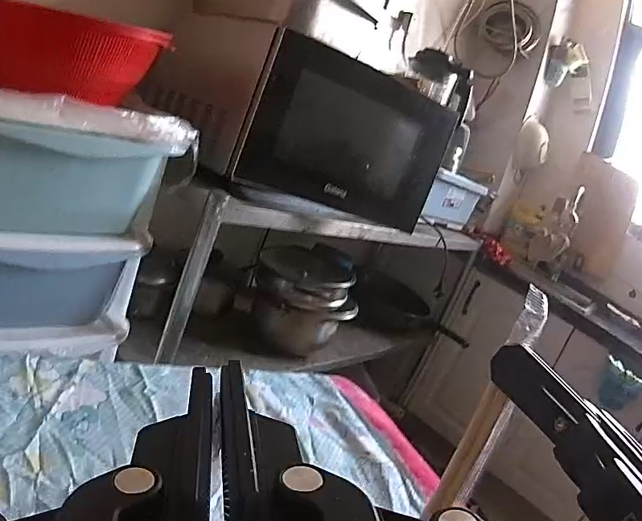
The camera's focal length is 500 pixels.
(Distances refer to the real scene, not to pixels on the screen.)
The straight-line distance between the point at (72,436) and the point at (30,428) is 1.8 in.
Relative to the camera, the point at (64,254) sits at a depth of 22.9 in.
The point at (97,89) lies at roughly 22.4 in from the camera.
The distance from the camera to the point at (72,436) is 17.3 in.
